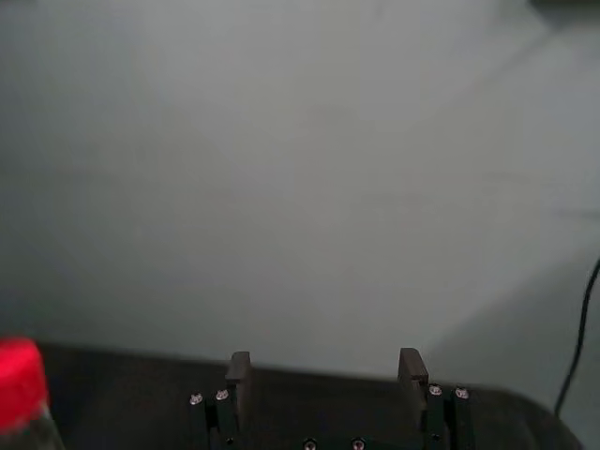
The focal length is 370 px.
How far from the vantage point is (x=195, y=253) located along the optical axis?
2.334ft

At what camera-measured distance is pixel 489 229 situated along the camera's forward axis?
2.126ft

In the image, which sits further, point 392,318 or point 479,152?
point 392,318

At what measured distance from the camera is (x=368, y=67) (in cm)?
59.6

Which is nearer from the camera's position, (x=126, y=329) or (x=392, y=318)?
(x=392, y=318)

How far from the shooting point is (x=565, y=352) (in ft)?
2.287

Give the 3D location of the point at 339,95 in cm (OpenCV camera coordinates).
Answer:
(6.7, -21.7, 61.1)

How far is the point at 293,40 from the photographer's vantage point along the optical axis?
0.595 meters

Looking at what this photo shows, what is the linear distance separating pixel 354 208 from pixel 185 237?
32.5 cm

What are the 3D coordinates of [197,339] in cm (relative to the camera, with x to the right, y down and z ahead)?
(-21.1, 23.6, 76.1)

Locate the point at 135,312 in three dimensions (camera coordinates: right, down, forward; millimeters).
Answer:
(-338, 179, 758)

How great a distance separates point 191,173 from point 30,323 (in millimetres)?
505

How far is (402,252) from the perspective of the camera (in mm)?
673

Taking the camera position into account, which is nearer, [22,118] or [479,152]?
[479,152]

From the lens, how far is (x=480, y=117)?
1.970ft

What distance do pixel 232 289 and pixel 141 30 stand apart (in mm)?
484

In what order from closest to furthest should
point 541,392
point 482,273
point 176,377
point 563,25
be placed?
point 176,377, point 563,25, point 482,273, point 541,392

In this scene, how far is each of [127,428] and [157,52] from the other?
564mm

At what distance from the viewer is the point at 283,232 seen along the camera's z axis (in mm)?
684

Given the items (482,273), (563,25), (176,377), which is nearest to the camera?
(176,377)

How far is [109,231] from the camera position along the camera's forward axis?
0.716m

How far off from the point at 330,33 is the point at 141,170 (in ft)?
1.340

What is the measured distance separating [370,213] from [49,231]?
2.066 feet
